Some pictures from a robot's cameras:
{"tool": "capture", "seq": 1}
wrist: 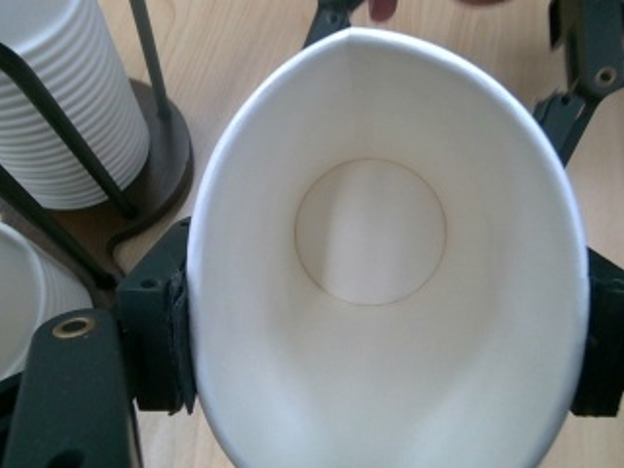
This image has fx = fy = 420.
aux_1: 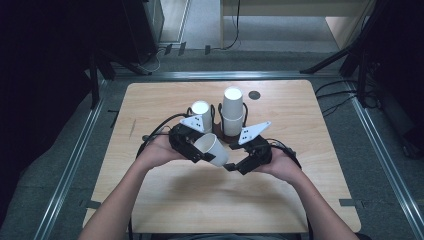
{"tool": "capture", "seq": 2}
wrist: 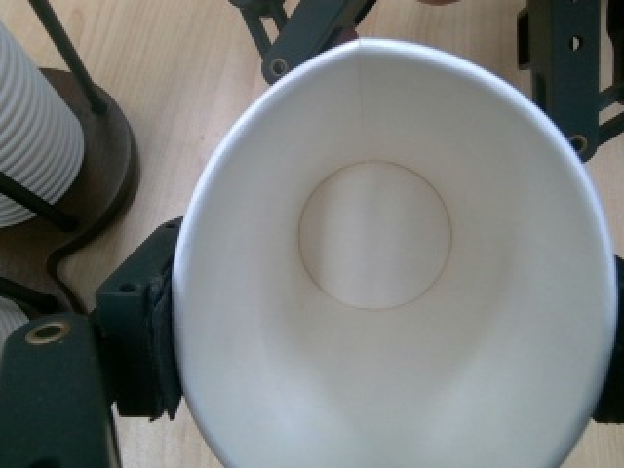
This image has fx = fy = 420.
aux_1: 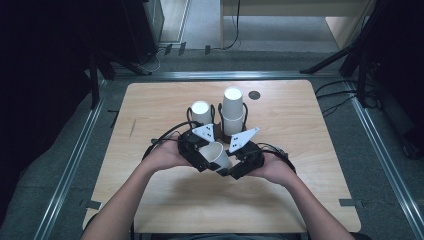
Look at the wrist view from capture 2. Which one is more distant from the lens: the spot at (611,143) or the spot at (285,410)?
The spot at (611,143).

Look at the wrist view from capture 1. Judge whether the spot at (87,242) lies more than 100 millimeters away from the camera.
Yes.

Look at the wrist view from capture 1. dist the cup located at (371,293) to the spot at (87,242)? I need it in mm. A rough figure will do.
154 millimeters.

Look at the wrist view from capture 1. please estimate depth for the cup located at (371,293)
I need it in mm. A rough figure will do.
131 millimeters.

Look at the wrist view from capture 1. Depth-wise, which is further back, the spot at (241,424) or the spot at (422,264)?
The spot at (422,264).

